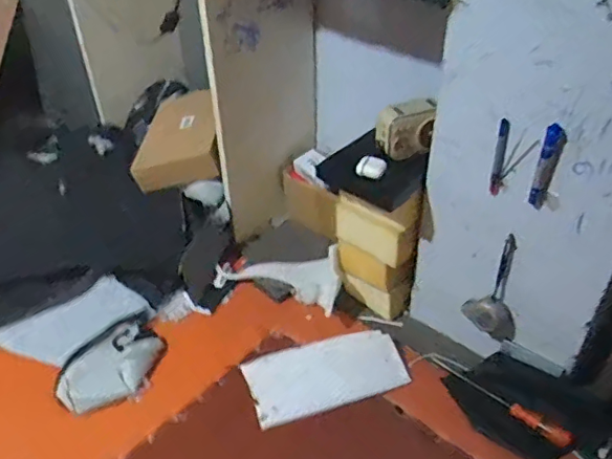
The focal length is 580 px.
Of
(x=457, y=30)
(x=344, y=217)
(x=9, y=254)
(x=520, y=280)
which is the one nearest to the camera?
(x=457, y=30)

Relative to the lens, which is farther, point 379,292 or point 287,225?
point 287,225

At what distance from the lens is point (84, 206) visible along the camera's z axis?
1254 mm

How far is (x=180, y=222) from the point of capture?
1.298 meters

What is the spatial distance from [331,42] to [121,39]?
55.6 cm

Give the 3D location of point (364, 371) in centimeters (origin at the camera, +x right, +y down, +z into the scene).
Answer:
(11.1, 27.0, 111.2)

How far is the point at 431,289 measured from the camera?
45.35 inches

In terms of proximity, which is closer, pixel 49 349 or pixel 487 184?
pixel 487 184

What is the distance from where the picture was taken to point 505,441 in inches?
39.72

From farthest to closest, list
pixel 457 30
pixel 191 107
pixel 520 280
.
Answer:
pixel 191 107 > pixel 520 280 > pixel 457 30

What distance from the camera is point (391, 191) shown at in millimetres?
1018

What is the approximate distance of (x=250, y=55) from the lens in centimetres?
124.0

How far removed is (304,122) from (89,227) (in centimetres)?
54.0

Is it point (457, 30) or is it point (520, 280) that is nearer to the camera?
point (457, 30)

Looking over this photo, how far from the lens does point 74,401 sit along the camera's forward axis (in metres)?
1.039

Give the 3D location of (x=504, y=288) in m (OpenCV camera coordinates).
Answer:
(0.355, 0.106, 1.044)

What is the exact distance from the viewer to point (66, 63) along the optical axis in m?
1.543

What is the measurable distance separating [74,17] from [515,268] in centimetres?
115.9

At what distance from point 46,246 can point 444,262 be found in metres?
0.814

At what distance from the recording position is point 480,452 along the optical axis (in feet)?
3.285

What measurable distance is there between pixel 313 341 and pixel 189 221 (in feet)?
1.281

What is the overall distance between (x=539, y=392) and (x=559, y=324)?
0.151 meters

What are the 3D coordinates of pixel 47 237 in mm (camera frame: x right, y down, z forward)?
(-547, 17, 1236)
